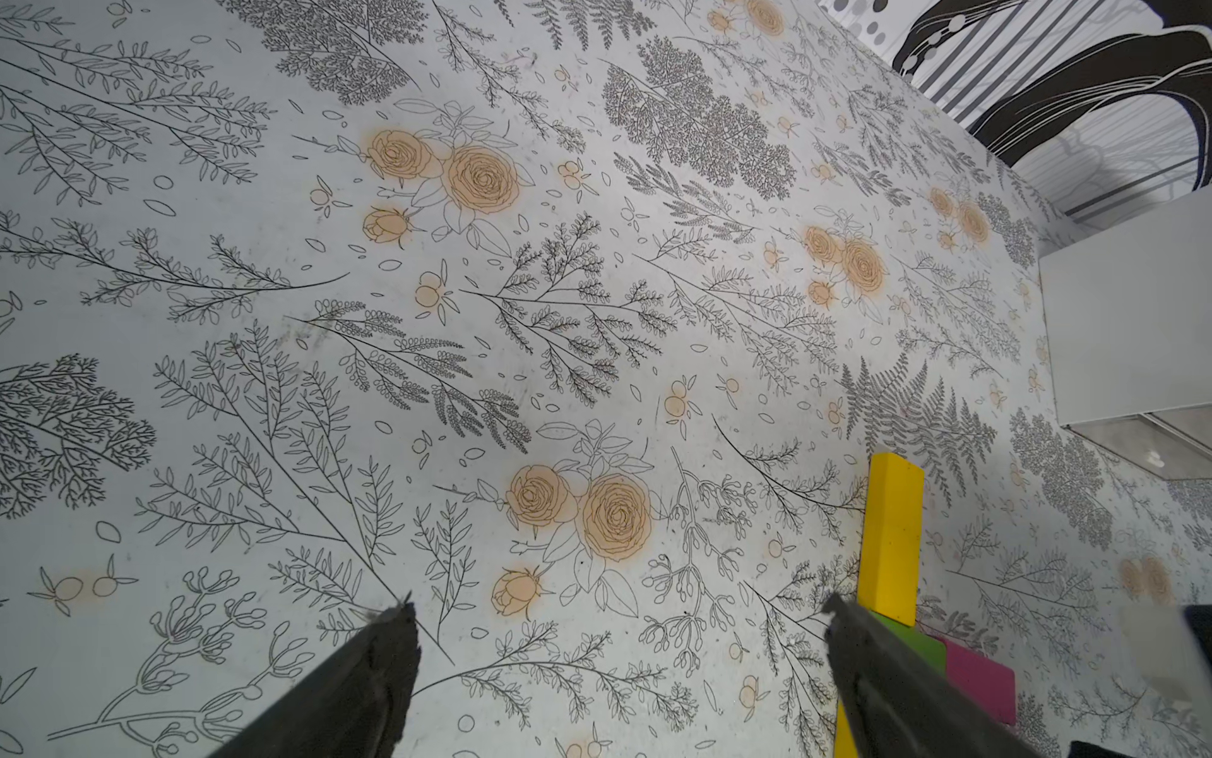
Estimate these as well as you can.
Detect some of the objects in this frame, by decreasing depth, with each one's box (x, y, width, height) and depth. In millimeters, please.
1. magenta block: [936, 637, 80, 89]; 251 mm
2. yellow block: [857, 453, 67, 174]; 245 mm

